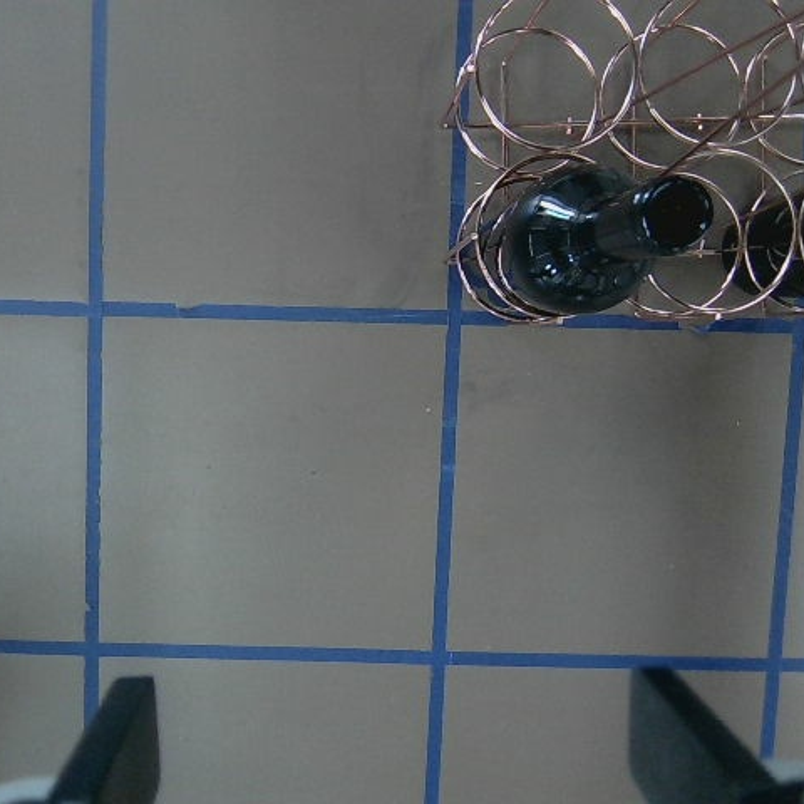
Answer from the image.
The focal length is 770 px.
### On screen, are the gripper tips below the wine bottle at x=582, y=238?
Yes.

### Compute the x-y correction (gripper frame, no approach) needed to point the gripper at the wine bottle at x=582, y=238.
The sideways and vertical offset from the gripper's axis to the wine bottle at x=582, y=238 is 0.098 meters to the right and 0.113 meters up.

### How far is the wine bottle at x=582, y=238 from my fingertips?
The fingertips are 0.242 meters from the wine bottle at x=582, y=238.

